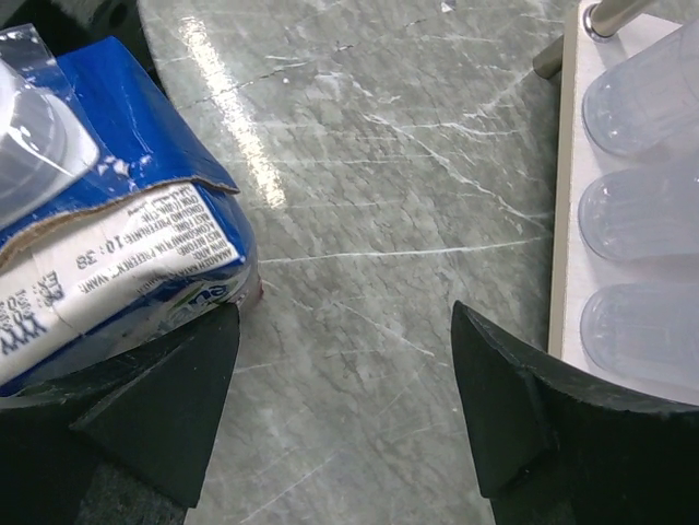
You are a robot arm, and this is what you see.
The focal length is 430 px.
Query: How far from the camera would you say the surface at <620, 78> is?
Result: About 0.294m.
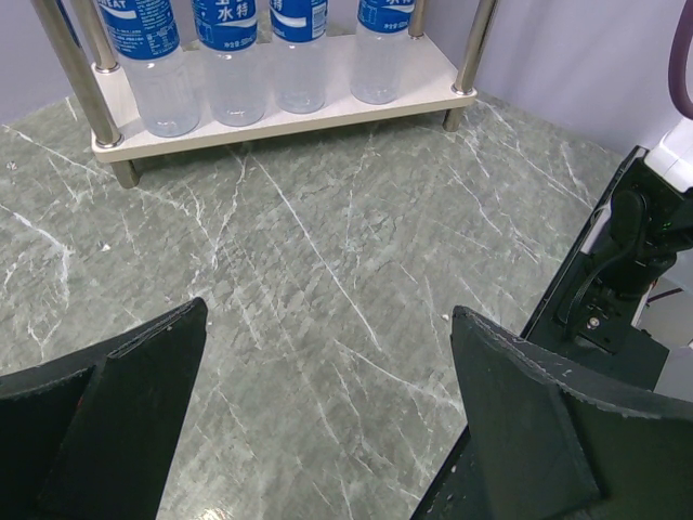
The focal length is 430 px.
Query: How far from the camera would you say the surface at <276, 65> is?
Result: About 0.499m.
